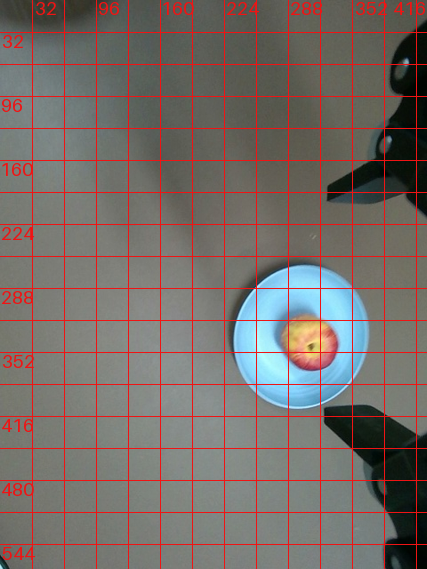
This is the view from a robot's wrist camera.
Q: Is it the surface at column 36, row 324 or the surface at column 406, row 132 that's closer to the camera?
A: the surface at column 406, row 132
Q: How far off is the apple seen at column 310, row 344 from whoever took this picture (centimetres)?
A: ~44.0 cm
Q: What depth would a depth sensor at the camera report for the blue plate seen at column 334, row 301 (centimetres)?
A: ~50.1 cm
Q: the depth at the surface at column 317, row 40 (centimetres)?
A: ~49.2 cm
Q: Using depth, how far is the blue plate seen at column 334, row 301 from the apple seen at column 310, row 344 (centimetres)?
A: ~9.5 cm
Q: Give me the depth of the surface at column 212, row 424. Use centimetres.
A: ~48.1 cm
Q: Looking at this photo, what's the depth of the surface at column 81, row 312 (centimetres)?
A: ~44.2 cm
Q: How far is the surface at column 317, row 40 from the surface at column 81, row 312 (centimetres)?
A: ~50.4 cm
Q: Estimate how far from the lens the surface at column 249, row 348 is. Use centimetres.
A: ~48.0 cm
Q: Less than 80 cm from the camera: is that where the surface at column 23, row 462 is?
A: yes
